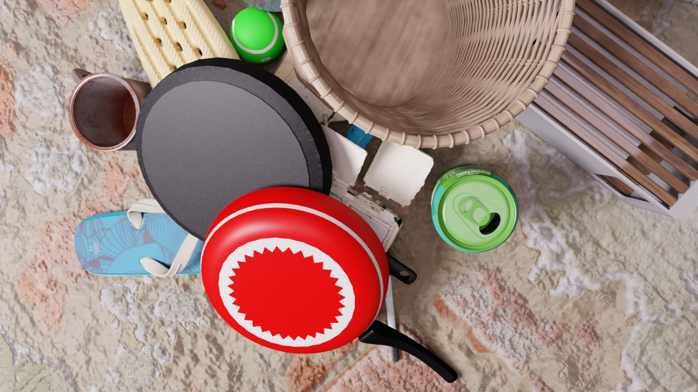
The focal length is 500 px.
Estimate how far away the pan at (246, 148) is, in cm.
55.0
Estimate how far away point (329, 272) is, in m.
0.533
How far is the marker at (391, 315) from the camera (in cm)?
63.2
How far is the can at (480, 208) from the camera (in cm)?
53.8
